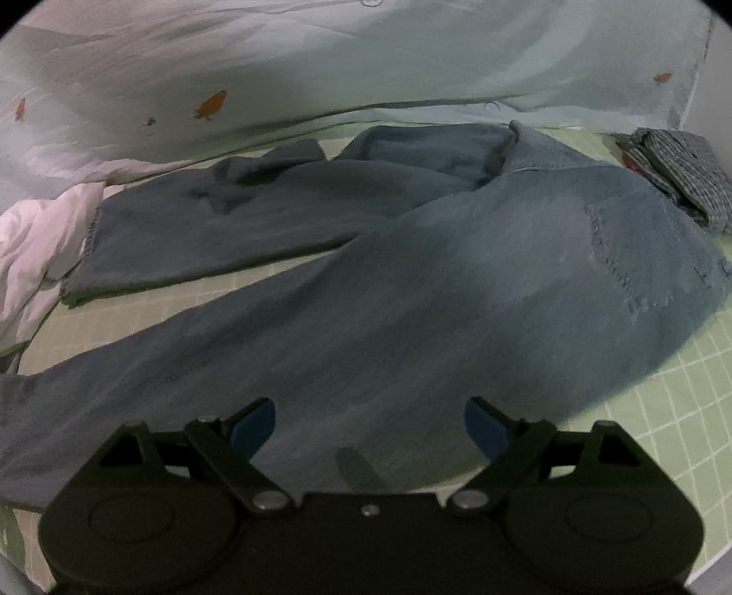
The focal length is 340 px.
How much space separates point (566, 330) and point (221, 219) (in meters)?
0.35

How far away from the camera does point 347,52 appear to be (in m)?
0.35

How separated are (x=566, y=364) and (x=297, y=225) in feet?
0.87

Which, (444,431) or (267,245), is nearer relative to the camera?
(444,431)

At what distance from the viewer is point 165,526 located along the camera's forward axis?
0.136 ft

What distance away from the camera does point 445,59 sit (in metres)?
0.35

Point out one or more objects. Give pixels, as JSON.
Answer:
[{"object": "green gridded sheet", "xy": [676, 412]}, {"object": "checked garment", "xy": [681, 179]}]

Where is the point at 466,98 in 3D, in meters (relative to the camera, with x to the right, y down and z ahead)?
(0.139, -0.328, 0.415)

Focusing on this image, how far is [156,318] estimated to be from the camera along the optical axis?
27.0 cm

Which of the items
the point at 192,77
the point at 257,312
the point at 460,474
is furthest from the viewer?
the point at 192,77

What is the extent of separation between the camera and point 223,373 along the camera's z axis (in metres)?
0.23

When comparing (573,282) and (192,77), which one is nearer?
(573,282)

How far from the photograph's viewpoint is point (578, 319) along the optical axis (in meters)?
0.21

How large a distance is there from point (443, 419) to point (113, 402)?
269 millimetres

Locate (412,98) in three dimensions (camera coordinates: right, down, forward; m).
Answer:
(0.058, -0.322, 0.421)

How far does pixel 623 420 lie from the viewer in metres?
0.18

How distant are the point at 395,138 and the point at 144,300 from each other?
0.34 meters

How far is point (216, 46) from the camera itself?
0.31m
